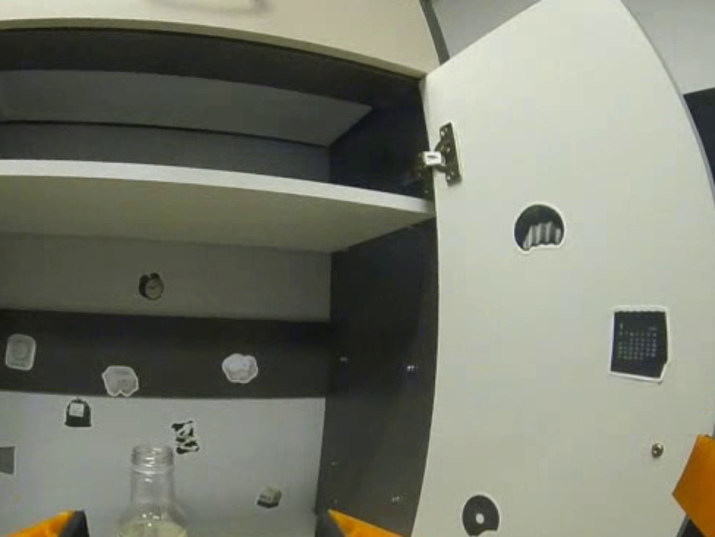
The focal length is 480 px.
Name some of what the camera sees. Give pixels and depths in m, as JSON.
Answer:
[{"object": "cabinet", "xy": [164, 201], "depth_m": 0.400}, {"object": "bottle", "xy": [156, 536], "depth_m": 0.286}]

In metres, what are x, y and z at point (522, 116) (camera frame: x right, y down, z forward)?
(0.135, -0.131, 0.332)

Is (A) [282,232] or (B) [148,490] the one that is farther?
(A) [282,232]

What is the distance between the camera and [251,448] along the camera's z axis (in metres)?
0.56

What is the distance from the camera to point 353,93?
49.3cm

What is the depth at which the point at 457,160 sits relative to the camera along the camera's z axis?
0.40m

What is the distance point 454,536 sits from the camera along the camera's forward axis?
318 mm

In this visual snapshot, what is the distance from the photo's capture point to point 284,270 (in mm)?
626

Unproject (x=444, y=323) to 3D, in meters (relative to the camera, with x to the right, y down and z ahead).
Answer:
(0.078, 0.052, 0.404)

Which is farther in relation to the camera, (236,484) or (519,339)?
(236,484)

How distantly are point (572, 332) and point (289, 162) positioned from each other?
1.567ft

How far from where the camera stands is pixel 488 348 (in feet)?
1.14

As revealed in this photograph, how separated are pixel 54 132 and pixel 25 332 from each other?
31.4cm

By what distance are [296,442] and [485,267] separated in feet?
1.29

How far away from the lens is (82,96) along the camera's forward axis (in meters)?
0.45

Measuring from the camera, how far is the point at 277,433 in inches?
22.98

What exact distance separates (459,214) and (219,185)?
0.670 feet

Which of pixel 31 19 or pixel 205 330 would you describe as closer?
pixel 31 19
